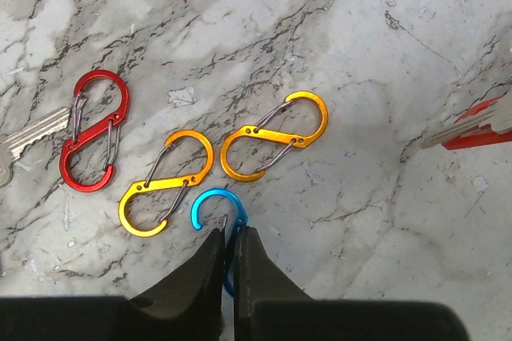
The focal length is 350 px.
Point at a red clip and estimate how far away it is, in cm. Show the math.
Location: (81, 138)
Opposite edges: (81, 190), (107, 70)
Size in pixels = sqrt((107 - 81)**2 + (190 - 70)**2) = 123 px
Real size ~ 5.0 cm
Depth = focal length * real size / size in pixels = 350 * 5.0 / 123 = 14.2 cm
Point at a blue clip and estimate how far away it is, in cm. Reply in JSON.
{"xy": [240, 221], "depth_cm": 15.5}
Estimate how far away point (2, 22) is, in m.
0.144
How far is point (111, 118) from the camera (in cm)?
14.4
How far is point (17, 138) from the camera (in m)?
0.146
